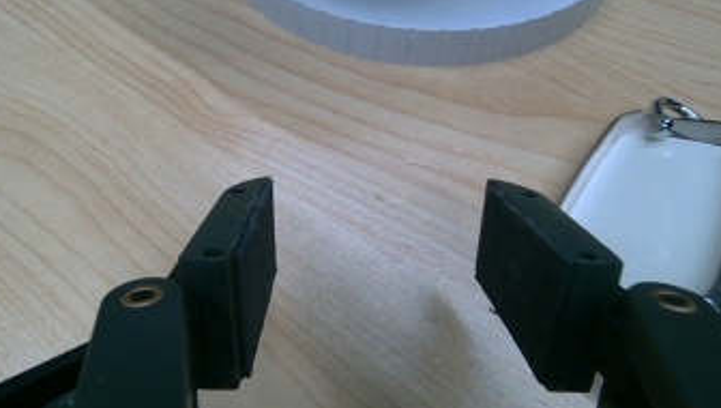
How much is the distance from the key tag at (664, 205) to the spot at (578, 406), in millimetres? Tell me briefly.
Between the key tag at (664, 205) and the spot at (578, 406), the distance is 56 mm.

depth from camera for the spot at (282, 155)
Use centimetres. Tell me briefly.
The spot at (282, 155) sits 14.2 cm from the camera.

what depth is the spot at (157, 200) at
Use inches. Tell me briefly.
From where the picture was taken, the spot at (157, 200) is about 5.2 in away.

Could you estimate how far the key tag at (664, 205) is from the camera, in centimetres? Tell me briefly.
The camera is separated from the key tag at (664, 205) by 12.3 cm.

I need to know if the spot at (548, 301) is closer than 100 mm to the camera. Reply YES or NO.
YES

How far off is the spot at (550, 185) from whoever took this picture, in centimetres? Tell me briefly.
From the viewpoint of this photo, the spot at (550, 185) is 14.1 cm away.

